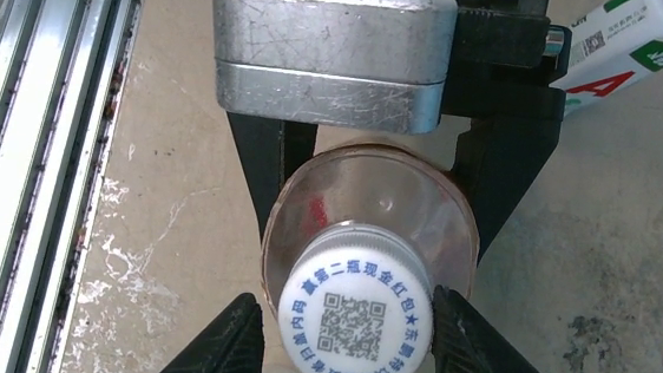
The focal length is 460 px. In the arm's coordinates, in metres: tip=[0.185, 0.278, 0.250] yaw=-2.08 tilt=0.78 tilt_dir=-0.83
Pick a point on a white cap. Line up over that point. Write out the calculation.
White cap: at (358, 322)
Spot straight below the gripper: (347, 314)
Offset right in the image ≈ -0.001 m
Offset up in the image ≈ 0.000 m
Image right, in the arm's axes = (cos(yaw), sin(yaw)) = (cos(-2.08), sin(-2.08)) = (-0.487, -0.873)
Image up, in the arm's axes = (-sin(yaw), cos(yaw)) = (0.873, -0.487)
Move = offset right × image right + offset up × image up = -0.001 × (-0.487, -0.873) + 0.000 × (0.873, -0.487) = (0.000, 0.001) m
New position = tip + move = (0.185, 0.278) + (0.000, 0.001) = (0.185, 0.279) m
Length of the move = √(0.000² + 0.001²) = 0.001 m
Lined up to begin with (within 0.02 m)? 0.001 < 0.02, so yes
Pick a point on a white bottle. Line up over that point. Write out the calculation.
White bottle: at (635, 24)
Spot straight below the gripper: (347, 314)
Offset right in the image ≈ 0.215 m
Offset up in the image ≈ 0.154 m
Image right, in the arm's axes = (cos(yaw), sin(yaw)) = (cos(-2.08), sin(-2.08)) = (-0.487, -0.873)
Image up, in the arm's axes = (-sin(yaw), cos(yaw)) = (0.873, -0.487)
Move = offset right × image right + offset up × image up = 0.215 × (-0.487, -0.873) + 0.154 × (0.873, -0.487) = (0.030, -0.263) m
New position = tip + move = (0.185, 0.278) + (0.030, -0.263) = (0.215, 0.015) m
Length of the move = √(0.030² + (-0.263)²) = 0.265 m
Lined up to begin with (within 0.02 m)? 0.265 ≥ 0.02, so no
